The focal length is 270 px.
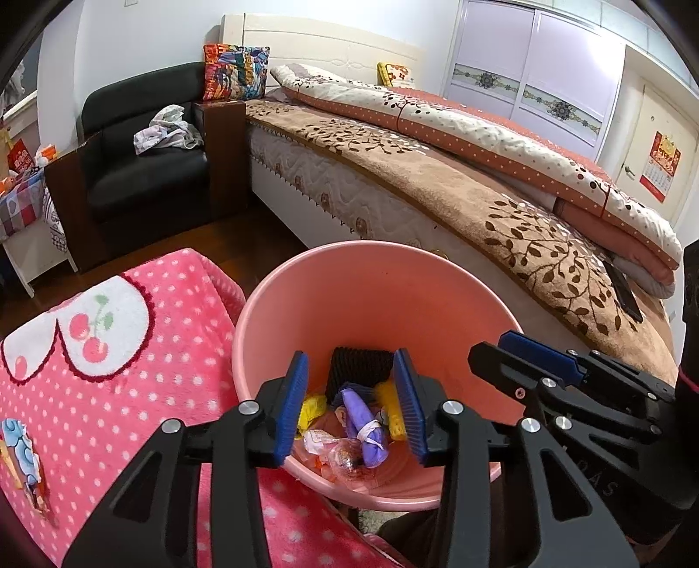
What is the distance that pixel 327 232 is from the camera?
0.76 metres

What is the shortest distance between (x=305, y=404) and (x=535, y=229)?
0.46 metres

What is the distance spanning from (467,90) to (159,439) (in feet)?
10.35

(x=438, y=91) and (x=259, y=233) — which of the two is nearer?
(x=259, y=233)

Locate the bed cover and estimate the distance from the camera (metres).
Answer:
[545, 227], 0.390 metres

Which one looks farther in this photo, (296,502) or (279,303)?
(279,303)

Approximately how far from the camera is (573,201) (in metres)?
0.41

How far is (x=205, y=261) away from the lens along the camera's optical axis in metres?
0.26

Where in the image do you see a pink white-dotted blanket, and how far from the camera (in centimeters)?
(144, 385), 14.5 centimeters

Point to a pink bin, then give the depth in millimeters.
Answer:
[380,306], 290 millimeters

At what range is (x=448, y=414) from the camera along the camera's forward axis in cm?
7.2

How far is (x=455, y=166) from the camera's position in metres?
0.54

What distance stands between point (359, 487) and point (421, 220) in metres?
0.45

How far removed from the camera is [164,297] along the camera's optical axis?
0.19 meters

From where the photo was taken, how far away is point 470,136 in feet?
1.78

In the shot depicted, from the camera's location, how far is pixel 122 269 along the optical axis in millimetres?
816

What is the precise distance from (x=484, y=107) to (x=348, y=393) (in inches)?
114.61

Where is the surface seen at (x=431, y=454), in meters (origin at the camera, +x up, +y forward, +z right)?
(-0.047, 0.063, 0.023)

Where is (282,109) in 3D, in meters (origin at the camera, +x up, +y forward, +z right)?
(0.730, 0.901, -0.279)

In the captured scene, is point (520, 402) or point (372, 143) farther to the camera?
point (372, 143)
